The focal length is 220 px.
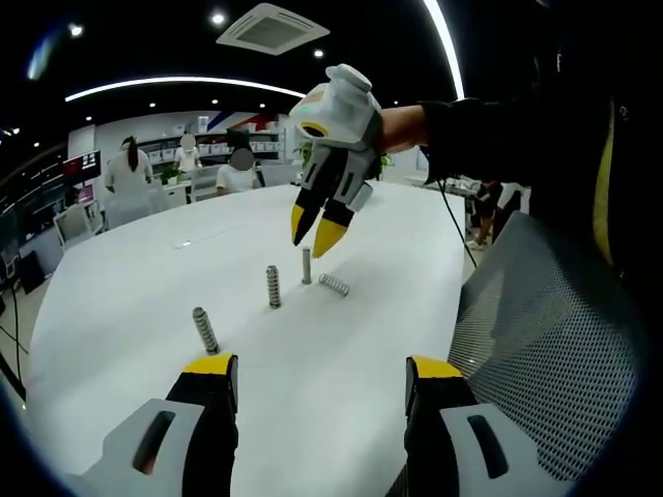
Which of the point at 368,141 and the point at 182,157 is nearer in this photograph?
the point at 368,141

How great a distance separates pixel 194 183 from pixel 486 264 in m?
3.23

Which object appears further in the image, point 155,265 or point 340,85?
point 155,265

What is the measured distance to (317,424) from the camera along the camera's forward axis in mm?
142

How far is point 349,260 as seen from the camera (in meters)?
0.42

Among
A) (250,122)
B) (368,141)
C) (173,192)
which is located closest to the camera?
(368,141)

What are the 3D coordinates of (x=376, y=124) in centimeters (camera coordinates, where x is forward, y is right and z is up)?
(19.4, 5.1, 13.7)

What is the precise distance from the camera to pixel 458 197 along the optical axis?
1.47m

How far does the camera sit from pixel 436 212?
33.67 inches

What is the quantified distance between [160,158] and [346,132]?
578.7 cm

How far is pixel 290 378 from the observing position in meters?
0.18

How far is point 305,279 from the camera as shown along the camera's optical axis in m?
0.34

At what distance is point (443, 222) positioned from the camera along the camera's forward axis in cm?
71.8

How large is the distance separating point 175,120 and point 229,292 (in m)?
6.06

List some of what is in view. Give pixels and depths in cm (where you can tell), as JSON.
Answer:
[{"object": "mesh chair", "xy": [539, 332]}, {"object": "bare metal pin", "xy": [307, 266], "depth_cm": 32.8}]

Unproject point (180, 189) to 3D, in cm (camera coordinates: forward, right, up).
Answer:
(233.5, -194.4, 88.7)

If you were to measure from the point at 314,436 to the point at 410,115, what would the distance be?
1.111 ft

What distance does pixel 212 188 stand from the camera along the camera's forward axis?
274.6 cm
